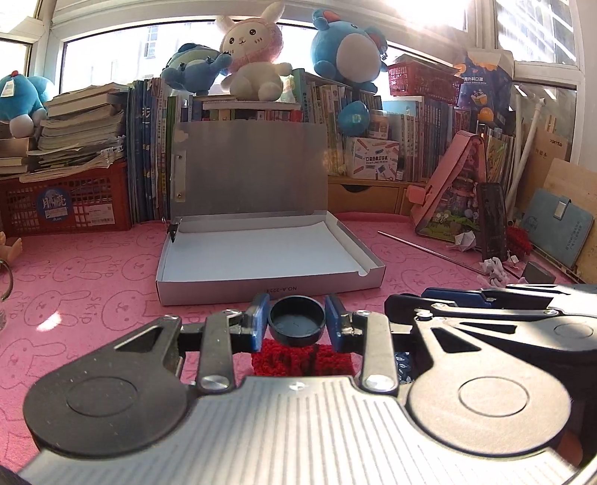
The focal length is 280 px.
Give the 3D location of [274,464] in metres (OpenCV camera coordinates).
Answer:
(-0.004, 0.040, 0.036)

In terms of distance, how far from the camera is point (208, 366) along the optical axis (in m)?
0.07

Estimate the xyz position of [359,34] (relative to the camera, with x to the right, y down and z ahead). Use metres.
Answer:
(0.149, -0.484, 0.535)

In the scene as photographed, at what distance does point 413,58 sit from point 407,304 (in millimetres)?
685

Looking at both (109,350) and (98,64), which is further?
(98,64)

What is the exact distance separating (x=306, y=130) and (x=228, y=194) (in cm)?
20.2

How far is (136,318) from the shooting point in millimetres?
270

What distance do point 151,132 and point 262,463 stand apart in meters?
0.55

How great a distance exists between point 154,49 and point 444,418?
845 mm

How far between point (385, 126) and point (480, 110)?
1.224 ft

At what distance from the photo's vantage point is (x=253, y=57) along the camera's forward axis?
531mm

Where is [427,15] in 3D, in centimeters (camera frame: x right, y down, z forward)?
(41.8, -71.1, 61.9)

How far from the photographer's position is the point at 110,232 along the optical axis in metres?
0.46

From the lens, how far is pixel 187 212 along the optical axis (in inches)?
19.59

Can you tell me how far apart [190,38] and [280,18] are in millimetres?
242

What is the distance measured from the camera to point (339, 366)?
198 mm

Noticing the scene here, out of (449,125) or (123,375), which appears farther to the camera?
(449,125)

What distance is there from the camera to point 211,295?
306mm

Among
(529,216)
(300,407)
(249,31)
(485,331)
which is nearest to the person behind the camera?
(300,407)

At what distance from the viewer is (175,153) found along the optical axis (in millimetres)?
482

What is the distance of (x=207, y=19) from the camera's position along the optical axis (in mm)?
544

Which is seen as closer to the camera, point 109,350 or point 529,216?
point 109,350

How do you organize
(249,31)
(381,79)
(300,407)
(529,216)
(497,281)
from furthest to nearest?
(381,79) > (529,216) > (249,31) > (497,281) > (300,407)
